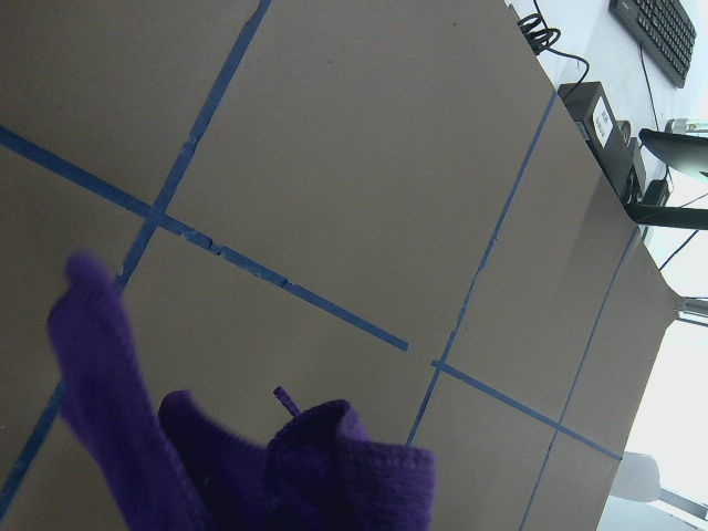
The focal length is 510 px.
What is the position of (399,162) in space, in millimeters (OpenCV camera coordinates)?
(46, -108, 520)

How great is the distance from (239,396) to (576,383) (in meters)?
0.699

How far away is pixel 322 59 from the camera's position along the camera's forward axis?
1.428 ft

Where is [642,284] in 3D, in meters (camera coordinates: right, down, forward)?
(0.590, 0.034, 1.055)

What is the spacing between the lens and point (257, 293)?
0.434 m

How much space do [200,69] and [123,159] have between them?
0.086 metres

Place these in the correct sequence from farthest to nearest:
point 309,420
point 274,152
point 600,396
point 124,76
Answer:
point 600,396 > point 274,152 > point 124,76 > point 309,420

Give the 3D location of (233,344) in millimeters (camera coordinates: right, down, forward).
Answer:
(-100, 63, 428)

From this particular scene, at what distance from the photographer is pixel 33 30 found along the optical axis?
0.298 metres

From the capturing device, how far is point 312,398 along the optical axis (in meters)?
0.497

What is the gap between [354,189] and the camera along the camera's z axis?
0.485 m

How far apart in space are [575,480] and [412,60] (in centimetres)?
87.9

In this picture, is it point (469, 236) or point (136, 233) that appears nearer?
point (136, 233)

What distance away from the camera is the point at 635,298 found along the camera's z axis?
1045 millimetres

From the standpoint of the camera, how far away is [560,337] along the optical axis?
84.3 cm

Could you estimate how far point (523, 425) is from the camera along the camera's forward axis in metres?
0.810

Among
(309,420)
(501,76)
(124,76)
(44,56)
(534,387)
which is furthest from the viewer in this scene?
(534,387)

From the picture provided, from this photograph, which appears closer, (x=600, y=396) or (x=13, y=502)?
(x=13, y=502)

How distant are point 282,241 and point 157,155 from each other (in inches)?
4.94

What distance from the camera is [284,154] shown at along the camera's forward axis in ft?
1.403

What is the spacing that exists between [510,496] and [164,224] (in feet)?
2.344

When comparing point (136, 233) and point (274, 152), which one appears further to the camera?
point (274, 152)

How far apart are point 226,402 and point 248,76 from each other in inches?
10.36
